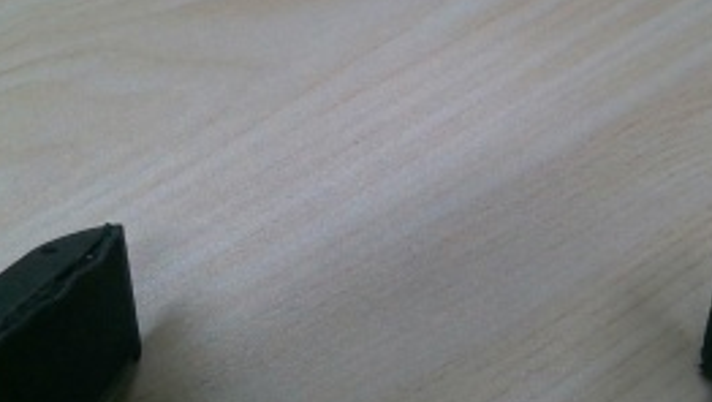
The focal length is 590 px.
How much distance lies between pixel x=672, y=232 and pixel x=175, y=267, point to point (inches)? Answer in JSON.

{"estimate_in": 3.5}

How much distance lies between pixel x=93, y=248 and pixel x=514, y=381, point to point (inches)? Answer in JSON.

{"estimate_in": 2.6}

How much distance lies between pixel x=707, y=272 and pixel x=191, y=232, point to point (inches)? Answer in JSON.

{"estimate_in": 3.6}

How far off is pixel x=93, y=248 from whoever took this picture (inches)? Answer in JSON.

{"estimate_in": 3.1}

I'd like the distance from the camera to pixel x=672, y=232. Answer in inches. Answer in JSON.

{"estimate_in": 4.1}

